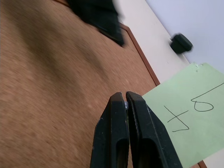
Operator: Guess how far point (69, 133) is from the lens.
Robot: About 11.9 centimeters
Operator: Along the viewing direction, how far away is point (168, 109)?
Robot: About 11.1 centimeters
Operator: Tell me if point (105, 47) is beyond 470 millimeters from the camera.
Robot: No
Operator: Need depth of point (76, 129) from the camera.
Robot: About 12.5 centimeters
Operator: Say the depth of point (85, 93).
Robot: About 15.3 centimeters
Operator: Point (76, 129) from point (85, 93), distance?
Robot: About 4.1 centimeters
